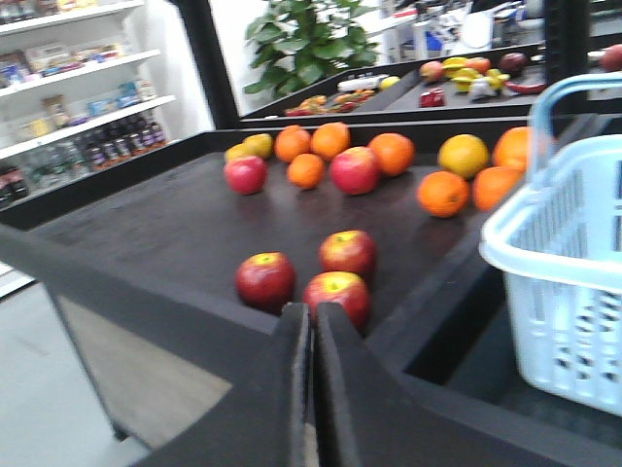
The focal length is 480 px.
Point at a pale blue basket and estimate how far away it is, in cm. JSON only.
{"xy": [565, 281], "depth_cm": 32.1}
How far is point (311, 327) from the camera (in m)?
0.107
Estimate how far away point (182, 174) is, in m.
1.432
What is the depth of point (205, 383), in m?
0.821
